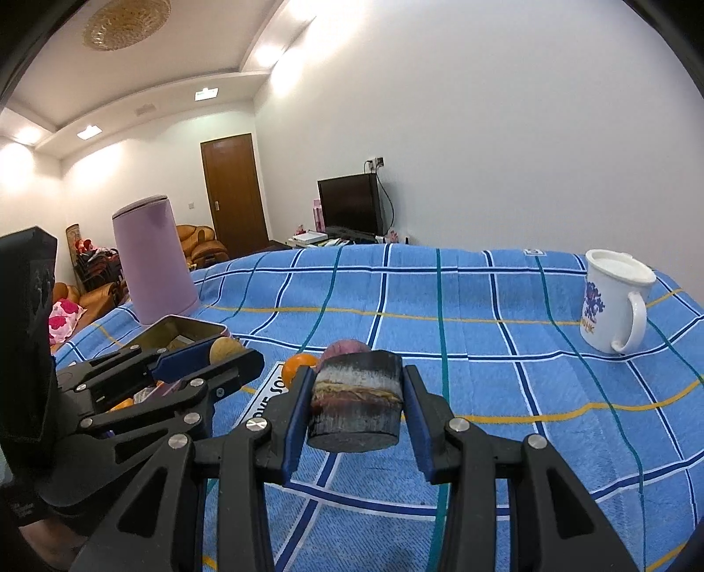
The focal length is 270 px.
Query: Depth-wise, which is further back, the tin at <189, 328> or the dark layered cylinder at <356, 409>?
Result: The tin.
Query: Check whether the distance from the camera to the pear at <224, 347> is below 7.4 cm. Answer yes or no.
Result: No.
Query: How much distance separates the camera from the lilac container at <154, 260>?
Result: Approx. 36.2 cm.
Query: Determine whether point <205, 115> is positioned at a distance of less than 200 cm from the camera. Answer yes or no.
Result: No.
